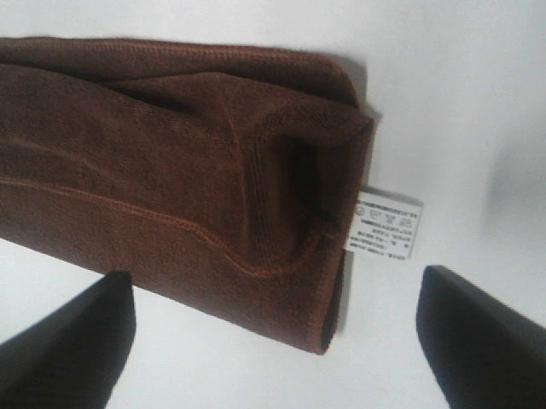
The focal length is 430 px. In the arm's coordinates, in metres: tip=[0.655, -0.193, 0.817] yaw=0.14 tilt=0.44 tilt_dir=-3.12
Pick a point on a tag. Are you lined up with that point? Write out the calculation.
Tag: pixel (383, 223)
Where the gripper would land: (336, 221)
Gap right in the image ~ 0.018 m
Gap up in the image ~ 0.000 m
Image right, in the arm's axes = (cos(yaw), sin(yaw)) = (cos(0.14), sin(0.14)) = (0.990, 0.140)
Image up, in the arm's axes = (-sin(yaw), cos(yaw)) = (-0.140, 0.990)
Move = gap right * image right + gap up * image up = 0.018 * (0.990, 0.140) + 0.000 * (-0.140, 0.990) = (0.018, 0.003) m
Goal = tip + move = (0.655, -0.193) + (0.018, 0.003) = (0.673, -0.190) m
Length of the move = sqrt(0.018**2 + 0.003**2) = 0.018 m
Lined up (within 0.02 m)? 0.018 < 0.02, so yes
